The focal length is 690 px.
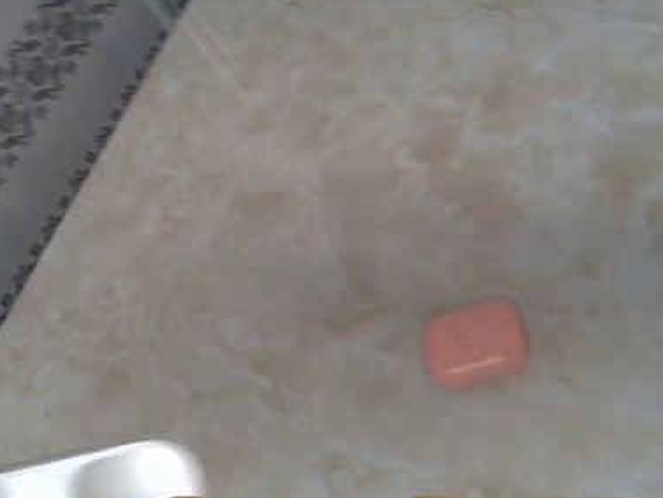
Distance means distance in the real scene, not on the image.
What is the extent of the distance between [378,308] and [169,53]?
414 mm

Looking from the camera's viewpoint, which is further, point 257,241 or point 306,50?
point 306,50

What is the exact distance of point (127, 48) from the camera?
786 millimetres

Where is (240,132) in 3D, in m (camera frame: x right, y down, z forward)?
(-0.082, -0.103, 0.617)

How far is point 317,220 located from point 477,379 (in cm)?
18.0

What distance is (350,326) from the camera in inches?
18.45

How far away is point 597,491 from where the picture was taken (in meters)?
0.357

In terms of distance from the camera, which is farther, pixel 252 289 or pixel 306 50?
pixel 306 50

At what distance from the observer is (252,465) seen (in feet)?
1.456

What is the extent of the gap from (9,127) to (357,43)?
0.354 meters

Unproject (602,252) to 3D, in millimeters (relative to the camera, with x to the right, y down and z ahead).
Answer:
(163, 2, 423)

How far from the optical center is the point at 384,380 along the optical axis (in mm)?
438

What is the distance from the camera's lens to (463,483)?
386 millimetres

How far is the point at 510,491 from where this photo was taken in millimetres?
374

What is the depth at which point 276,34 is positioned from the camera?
0.668 metres

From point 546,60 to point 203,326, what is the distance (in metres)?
0.322

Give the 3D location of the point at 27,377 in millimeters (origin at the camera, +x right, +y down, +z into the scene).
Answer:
(-258, 109, 571)

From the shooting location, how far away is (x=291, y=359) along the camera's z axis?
47.3cm

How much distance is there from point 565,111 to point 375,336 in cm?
20.5

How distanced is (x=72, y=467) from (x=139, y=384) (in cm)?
38.1

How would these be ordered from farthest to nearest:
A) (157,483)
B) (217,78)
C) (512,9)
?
(217,78) > (512,9) > (157,483)

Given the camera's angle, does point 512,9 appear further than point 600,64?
Yes

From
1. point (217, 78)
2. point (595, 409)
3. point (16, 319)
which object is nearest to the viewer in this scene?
point (595, 409)
